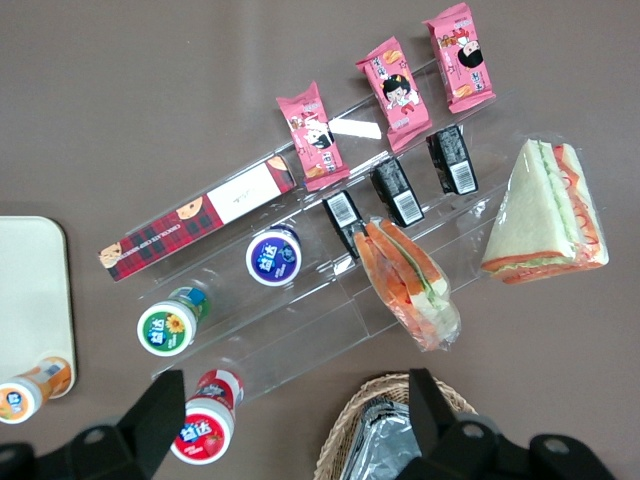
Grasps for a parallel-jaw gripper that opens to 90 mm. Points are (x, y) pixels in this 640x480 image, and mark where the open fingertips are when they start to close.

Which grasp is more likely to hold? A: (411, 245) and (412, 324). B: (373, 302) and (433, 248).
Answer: B

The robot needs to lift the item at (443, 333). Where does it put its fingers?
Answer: [[375, 311], [446, 258]]

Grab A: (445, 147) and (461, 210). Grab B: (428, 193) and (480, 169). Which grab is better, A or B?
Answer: B

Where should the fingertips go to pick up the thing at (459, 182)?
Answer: [[433, 125], [471, 195]]

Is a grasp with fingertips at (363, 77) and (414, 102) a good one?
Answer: No

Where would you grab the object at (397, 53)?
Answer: [[365, 105], [413, 74]]

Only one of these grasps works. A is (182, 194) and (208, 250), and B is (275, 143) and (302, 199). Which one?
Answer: A

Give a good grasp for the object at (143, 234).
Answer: [[190, 195], [216, 241]]

